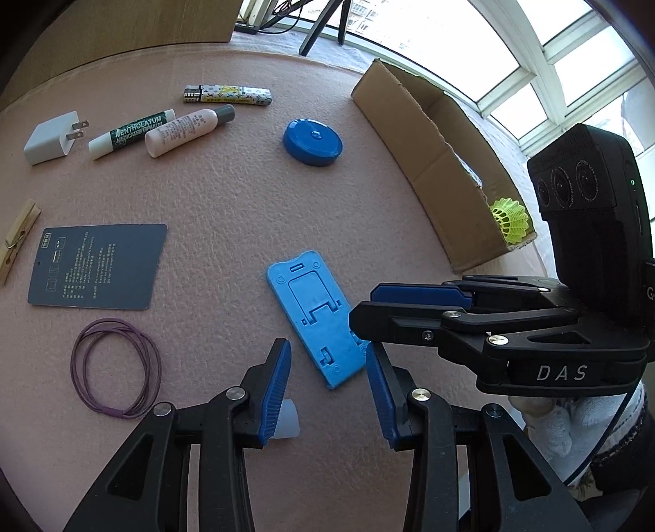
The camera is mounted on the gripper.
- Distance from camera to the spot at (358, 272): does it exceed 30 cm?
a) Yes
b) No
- b)
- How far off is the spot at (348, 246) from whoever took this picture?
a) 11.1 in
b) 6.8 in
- b)
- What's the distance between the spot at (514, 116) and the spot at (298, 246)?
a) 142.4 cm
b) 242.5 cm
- a)
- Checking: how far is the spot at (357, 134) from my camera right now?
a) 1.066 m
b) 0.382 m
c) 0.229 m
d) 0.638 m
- c)
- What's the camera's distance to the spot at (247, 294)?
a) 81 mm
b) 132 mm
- b)
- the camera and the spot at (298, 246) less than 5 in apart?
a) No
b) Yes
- a)
